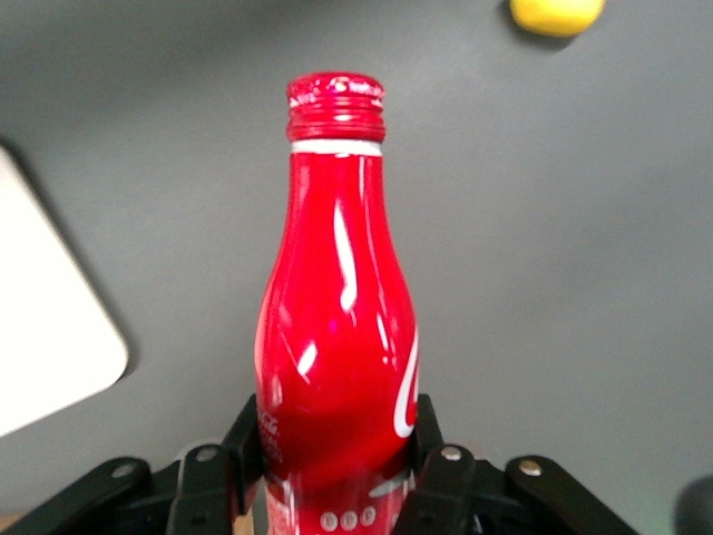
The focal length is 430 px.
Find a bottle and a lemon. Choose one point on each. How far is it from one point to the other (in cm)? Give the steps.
Bottle: at (338, 333), depth ≈ 11.1 cm
Lemon: at (548, 17), depth ≈ 37.9 cm
Difference across the image ≈ 29.7 cm
Depth difference = 37.9 - 11.1 = 26.8 cm
Straight-line distance = √(difference across the image² + depth difference²) = √(29.7² + 26.8²) = 40.0 cm
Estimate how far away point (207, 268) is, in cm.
42.8
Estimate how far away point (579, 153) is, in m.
0.435
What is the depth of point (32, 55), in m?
0.382
